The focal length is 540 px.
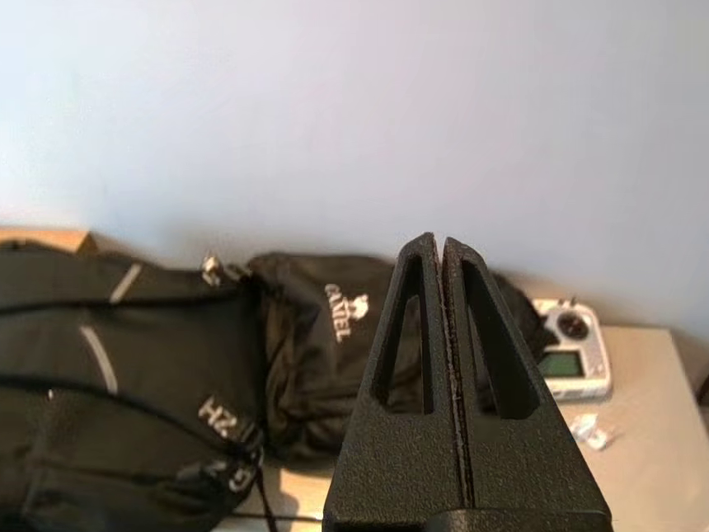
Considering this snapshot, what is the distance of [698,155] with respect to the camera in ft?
2.072

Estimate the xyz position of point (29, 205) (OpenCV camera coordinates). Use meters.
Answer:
(-0.487, -0.090, 0.845)

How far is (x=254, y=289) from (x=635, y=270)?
0.567 m

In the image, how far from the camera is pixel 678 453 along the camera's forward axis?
687 millimetres

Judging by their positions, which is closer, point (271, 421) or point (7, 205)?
point (271, 421)

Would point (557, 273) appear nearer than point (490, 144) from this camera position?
No

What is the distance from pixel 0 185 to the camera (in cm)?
82.6

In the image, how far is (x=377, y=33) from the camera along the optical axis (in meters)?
0.587

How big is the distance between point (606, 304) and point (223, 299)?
23.10 inches

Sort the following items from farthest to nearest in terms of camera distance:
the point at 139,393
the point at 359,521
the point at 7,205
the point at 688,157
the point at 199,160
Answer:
the point at 7,205 → the point at 199,160 → the point at 688,157 → the point at 139,393 → the point at 359,521

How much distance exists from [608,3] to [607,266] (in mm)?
385

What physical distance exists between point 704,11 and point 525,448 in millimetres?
622

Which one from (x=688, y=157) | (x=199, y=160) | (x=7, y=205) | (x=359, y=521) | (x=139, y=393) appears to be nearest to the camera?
(x=359, y=521)

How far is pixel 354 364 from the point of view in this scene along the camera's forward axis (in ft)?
2.268

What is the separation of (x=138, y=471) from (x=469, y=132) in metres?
0.522

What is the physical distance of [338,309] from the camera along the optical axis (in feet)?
2.383

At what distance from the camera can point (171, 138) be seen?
0.722m

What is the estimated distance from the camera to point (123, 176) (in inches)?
30.66

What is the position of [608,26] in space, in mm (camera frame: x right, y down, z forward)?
(267, -251, 545)

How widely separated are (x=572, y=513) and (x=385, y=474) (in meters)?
0.026

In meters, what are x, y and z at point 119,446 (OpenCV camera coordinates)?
(-0.230, 0.179, 0.545)

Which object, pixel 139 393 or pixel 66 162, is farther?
pixel 66 162

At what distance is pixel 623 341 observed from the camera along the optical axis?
82.8 cm
